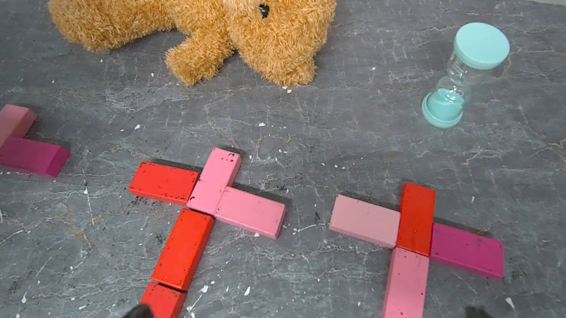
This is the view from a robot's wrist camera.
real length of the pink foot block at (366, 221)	6 cm
